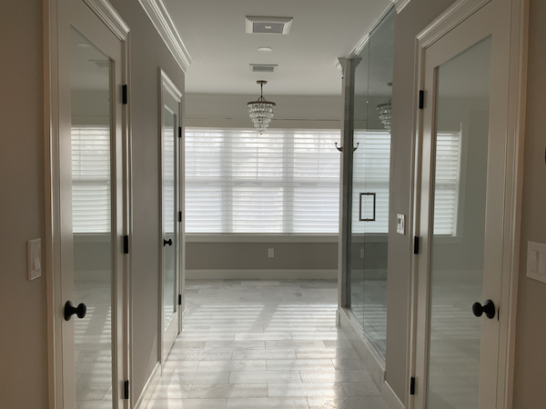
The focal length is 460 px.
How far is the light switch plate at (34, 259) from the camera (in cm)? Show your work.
Edges: (34, 239), (34, 279)
Physical span ≈ 12.0 cm
Span in pixels = 279 - 239 = 40 px
Distance from the camera = focal length * physical span / span in pixels = 460 * 12.0 / 40 = 138.0 cm
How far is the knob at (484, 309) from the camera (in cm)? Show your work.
Edges: (472, 309), (495, 309)
Physical span ≈ 8.6 cm
Span in pixels = 495 - 472 = 23 px
Distance from the camera = focal length * physical span / span in pixels = 460 * 8.6 / 23 = 172.0 cm
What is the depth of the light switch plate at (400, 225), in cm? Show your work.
Edges: (401, 213), (400, 234)
Physical span ≈ 12.1 cm
Span in pixels = sqrt((401 - 400)^2 + (234 - 213)^2) = 21 px
Distance from the camera = focal length * physical span / span in pixels = 460 * 12.1 / 21 = 265.0 cm
